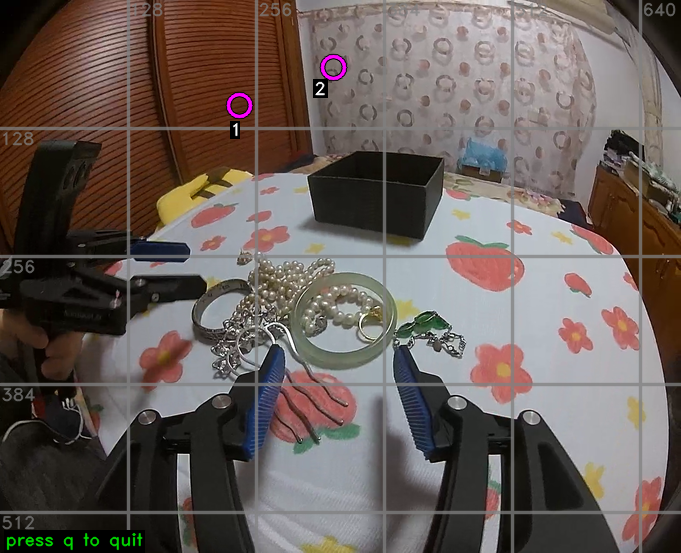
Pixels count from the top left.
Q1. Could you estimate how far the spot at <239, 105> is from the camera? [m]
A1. 0.893

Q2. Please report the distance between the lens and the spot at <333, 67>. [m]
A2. 1.643

